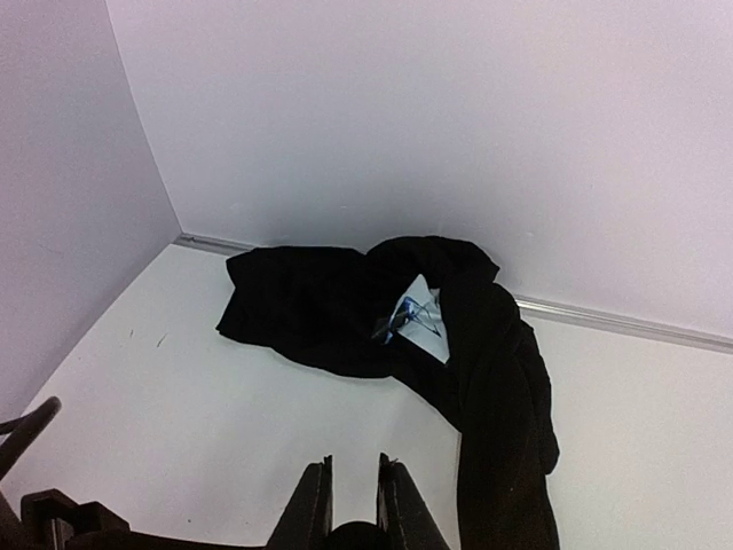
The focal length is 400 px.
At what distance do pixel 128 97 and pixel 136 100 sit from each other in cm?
1.5

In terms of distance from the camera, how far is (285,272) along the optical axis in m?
0.516

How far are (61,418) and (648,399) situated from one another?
2.456 ft

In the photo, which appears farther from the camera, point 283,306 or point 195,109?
point 195,109

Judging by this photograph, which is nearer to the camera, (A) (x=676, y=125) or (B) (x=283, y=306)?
(A) (x=676, y=125)

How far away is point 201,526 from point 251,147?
0.486m

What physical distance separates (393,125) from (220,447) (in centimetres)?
41.2

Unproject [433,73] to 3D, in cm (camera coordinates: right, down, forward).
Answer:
(8.0, -21.6, 37.9)

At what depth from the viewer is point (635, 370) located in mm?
392

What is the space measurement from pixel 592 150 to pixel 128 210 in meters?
0.694

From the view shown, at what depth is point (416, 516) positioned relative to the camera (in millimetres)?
67

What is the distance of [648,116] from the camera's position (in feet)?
1.008

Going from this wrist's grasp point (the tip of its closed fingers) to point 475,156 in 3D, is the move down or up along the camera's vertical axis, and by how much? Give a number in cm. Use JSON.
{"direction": "up", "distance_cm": 18.9}

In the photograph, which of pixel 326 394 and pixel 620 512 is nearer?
pixel 620 512

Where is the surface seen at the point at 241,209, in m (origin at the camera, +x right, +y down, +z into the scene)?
(-0.194, -0.111, 0.629)

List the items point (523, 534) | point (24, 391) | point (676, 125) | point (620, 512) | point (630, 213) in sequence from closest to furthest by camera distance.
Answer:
point (523, 534)
point (620, 512)
point (676, 125)
point (630, 213)
point (24, 391)

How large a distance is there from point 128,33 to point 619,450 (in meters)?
0.853

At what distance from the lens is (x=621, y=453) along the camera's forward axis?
0.322 m

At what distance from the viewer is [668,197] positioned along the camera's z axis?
1.148 feet

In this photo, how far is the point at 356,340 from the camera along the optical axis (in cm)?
44.4

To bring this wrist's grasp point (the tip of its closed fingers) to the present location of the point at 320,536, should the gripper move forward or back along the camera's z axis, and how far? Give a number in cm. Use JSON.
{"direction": "back", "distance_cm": 2.0}

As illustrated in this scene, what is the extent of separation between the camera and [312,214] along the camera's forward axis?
0.578m

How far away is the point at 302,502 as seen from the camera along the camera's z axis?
0.239 feet

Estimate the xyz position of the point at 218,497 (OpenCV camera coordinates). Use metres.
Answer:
(-0.141, 0.224, 0.339)

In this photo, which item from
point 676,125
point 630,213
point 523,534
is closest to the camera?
point 523,534

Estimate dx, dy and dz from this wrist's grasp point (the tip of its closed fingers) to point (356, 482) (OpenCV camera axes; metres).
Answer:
(-0.004, 0.148, 0.252)

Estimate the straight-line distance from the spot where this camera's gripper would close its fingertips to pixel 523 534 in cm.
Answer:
26.0
